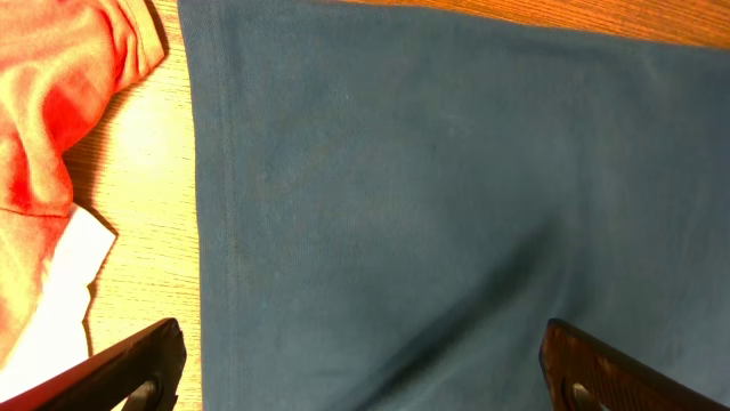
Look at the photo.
Q1. Which is closer to the end-of-arm tool, the blue cloth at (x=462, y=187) or the red garment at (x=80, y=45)? Tell me briefly.
A1. I'd say the blue cloth.

